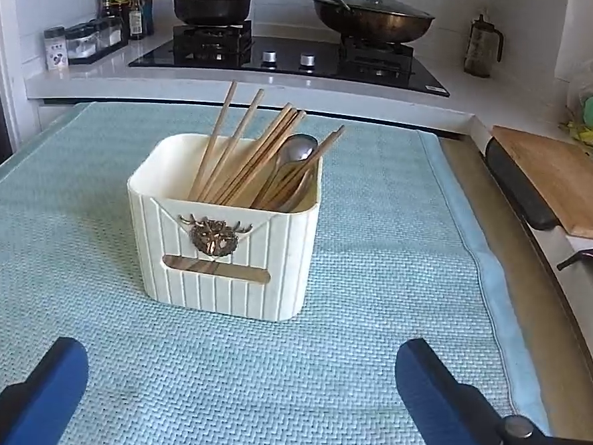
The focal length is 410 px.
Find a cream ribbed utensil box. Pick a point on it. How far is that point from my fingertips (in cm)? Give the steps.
Where the fingertips would meet: pixel (243, 336), depth ≈ 12.9 cm
Cream ribbed utensil box: pixel (255, 272), depth ≈ 34.7 cm
Ahead = object depth − fingertip depth = 34.7 − 12.9 = 21.8 cm
Right of the fingertips ≈ 1.2 cm
Down from the fingertips ≈ 0.5 cm
Straight-line distance = √(ahead² + right² + down²) = √(21.8² + 1.2² + 0.5²) = 21.8 cm
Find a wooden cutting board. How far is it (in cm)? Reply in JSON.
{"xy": [589, 208], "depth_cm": 41.1}
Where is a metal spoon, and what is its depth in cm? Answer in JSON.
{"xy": [296, 148], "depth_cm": 39.8}
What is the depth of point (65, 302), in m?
0.39
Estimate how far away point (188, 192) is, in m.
0.43
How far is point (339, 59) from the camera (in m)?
0.99
